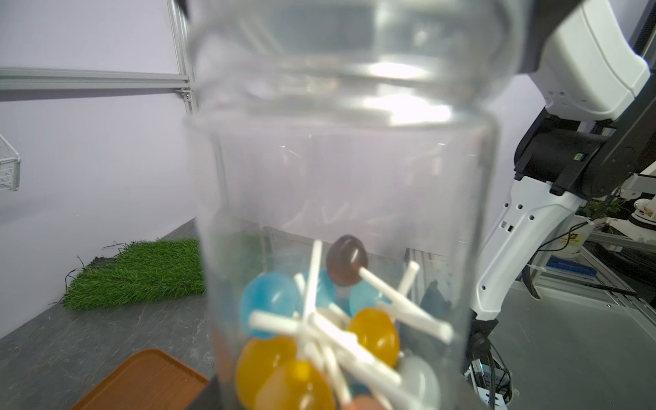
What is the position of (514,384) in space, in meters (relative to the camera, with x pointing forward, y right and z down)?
(0.399, 0.319, 0.296)

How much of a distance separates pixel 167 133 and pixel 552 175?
84.6 cm

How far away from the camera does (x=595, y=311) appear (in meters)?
0.56

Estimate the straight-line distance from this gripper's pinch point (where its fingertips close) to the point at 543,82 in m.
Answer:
0.30

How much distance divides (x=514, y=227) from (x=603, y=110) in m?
0.14

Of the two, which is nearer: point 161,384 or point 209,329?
point 161,384

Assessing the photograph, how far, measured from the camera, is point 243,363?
7.1cm

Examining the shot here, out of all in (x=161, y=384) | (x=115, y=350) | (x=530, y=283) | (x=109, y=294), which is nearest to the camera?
(x=161, y=384)

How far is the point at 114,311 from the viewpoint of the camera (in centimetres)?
45.5

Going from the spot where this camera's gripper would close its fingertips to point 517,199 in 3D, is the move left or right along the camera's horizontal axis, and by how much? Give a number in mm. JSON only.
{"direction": "right", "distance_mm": 235}

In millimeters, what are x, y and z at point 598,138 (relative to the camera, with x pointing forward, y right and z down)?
(242, 283, -64)

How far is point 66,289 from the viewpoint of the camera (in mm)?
439

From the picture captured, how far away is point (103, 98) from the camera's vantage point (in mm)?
507

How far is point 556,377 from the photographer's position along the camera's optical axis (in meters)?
0.41

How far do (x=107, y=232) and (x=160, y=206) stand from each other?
0.14 meters

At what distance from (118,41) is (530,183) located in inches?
32.30

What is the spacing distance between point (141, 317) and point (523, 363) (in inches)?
28.91

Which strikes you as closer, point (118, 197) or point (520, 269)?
point (520, 269)

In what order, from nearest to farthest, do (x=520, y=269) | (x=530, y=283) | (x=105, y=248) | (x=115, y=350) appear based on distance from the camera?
1. (x=520, y=269)
2. (x=115, y=350)
3. (x=105, y=248)
4. (x=530, y=283)

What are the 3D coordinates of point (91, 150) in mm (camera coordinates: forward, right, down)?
(501, -523, -105)

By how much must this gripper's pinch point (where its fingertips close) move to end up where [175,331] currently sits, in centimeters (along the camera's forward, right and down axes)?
(33.3, -29.0, 17.6)

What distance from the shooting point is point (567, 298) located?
1.917ft

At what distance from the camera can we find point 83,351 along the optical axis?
0.39 metres

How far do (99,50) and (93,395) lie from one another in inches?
23.57

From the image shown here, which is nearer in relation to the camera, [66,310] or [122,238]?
[66,310]

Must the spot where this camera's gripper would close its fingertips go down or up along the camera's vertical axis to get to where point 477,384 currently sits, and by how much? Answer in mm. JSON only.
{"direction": "down", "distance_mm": 236}

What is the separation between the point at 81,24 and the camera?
0.45m
